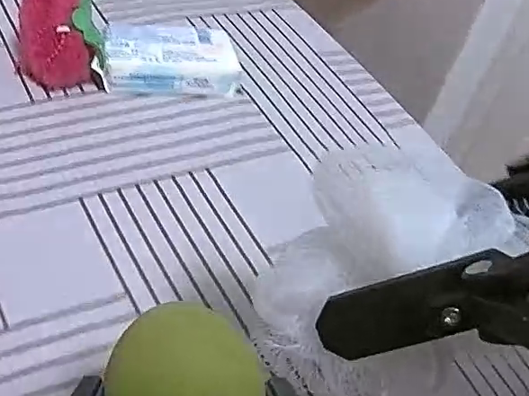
Operator: If the red plush near 53,49 were shoved to the left across the picture, would it head toward the edge or the middle?
Robot: the edge
Operator: If the image is rotated 180 degrees, which side of the white tissue pack near 148,57 does the red plush near 53,49 end up on: right or left?
Robot: right
Operator: Seen through the front of a slide of this image, which side holds the green sponge near 183,378, left or right?
Robot: left
Operator: If the items were numbered upward starting from the bottom of the picture, which of the green sponge near 183,378 or the white tissue pack near 148,57 gets the larger number?
Robot: the white tissue pack
Operator: Rotate the picture 90 degrees anticlockwise: which edge, bottom or top, is the green sponge near 183,378 now closer to?
Robot: bottom
